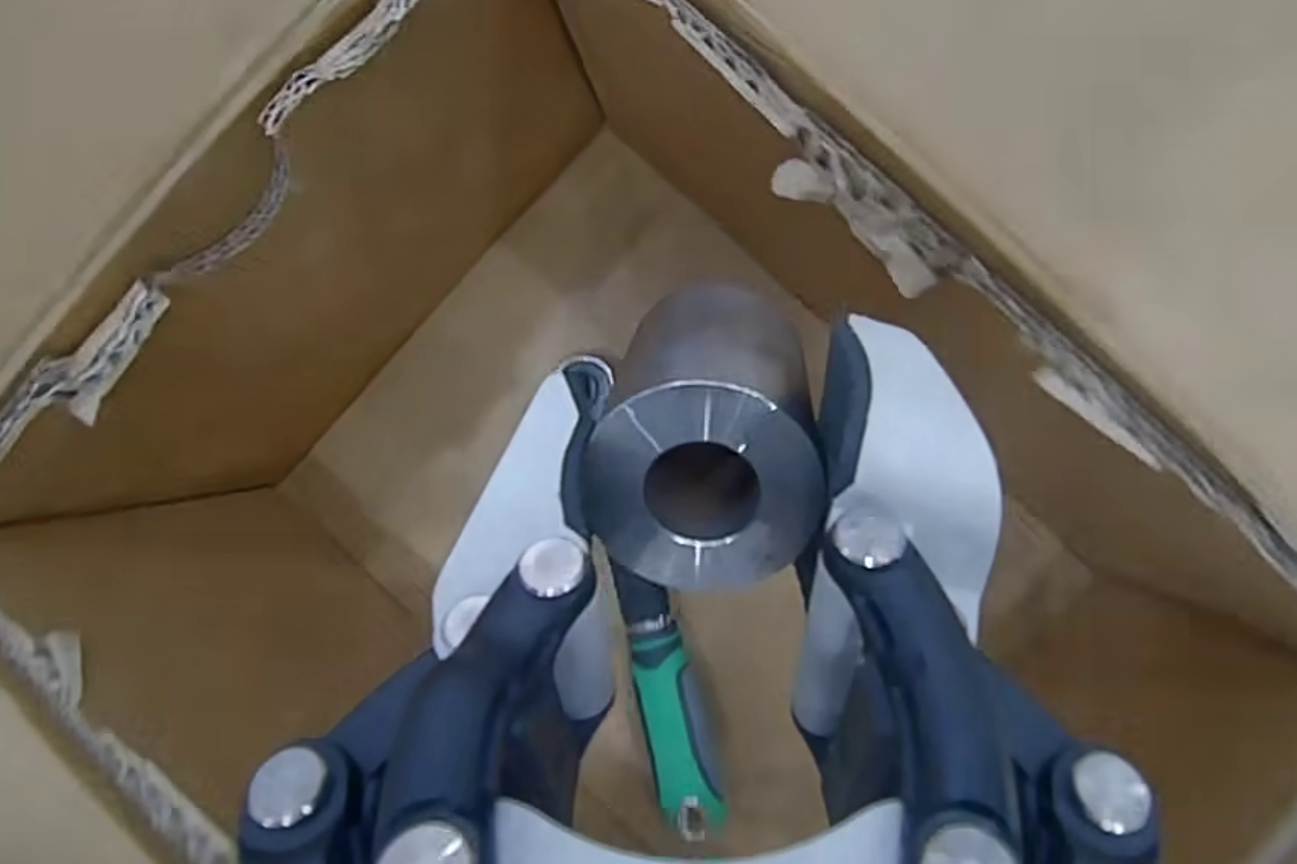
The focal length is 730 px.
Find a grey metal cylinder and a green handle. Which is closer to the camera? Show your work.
Grey metal cylinder: at (702, 455), depth ≈ 11.3 cm
Green handle: at (675, 722), depth ≈ 28.8 cm
Comparison: 11.3 < 28.8
Closer to the camera: grey metal cylinder
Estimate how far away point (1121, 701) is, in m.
0.23
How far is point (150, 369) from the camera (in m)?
0.21
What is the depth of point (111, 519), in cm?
23.5
